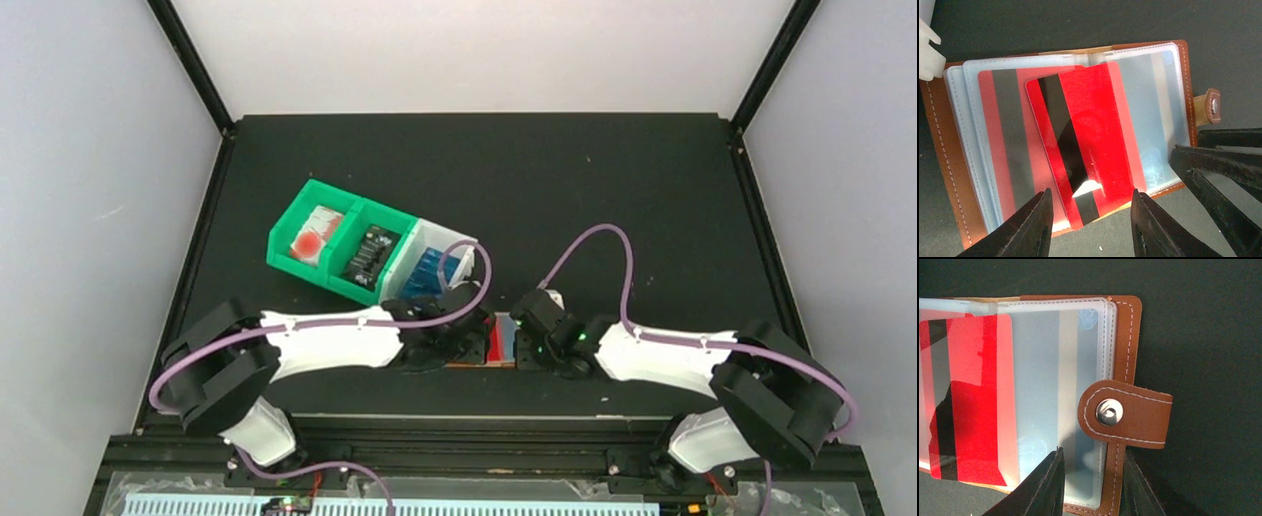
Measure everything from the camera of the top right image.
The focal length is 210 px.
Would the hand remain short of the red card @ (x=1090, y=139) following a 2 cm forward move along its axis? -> Yes.
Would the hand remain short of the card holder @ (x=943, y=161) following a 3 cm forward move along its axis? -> No.
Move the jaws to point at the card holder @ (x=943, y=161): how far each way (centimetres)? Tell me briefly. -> The move is 7.1 cm to the left and 1.5 cm up.
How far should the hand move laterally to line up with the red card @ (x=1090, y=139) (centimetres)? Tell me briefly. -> Roughly 0.1 cm to the left.
